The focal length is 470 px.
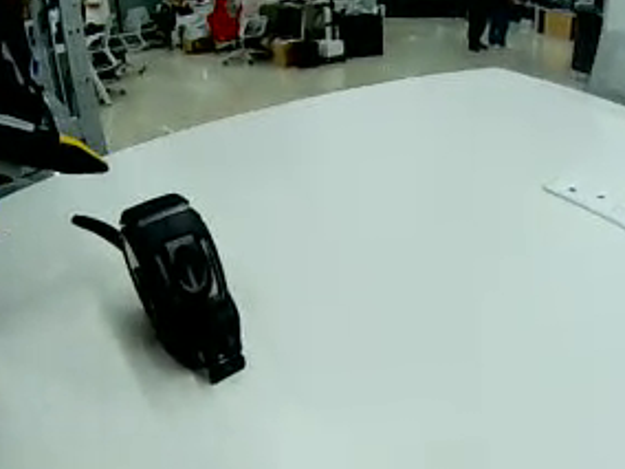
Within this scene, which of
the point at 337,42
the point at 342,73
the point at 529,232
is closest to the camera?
the point at 529,232

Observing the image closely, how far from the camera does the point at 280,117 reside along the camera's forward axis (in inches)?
27.40

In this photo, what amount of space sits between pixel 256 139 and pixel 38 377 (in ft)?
1.41

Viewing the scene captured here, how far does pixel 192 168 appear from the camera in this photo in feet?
1.76

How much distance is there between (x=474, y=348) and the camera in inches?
10.61

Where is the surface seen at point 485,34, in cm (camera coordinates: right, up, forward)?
(224.2, 264.9, 539.3)

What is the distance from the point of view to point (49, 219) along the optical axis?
0.46 m

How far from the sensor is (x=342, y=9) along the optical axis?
483.1 centimetres

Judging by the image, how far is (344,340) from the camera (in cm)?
28.3

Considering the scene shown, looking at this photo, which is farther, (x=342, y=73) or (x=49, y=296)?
(x=342, y=73)

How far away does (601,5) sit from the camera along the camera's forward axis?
455.4cm

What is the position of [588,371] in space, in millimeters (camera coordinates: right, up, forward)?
(174, -81, 245)

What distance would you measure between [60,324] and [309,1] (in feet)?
16.69

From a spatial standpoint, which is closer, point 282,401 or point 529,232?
point 282,401

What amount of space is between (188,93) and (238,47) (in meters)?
1.52

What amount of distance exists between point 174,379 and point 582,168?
52.5cm

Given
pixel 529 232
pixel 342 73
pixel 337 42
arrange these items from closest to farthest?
pixel 529 232
pixel 342 73
pixel 337 42

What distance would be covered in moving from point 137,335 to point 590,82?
44.59 inches

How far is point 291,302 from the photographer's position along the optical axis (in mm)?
316

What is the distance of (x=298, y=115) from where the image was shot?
27.54 inches

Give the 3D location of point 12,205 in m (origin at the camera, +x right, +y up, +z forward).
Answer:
(-0.376, 0.045, 0.499)

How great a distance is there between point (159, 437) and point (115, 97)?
15.023 ft

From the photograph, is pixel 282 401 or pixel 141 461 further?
pixel 282 401
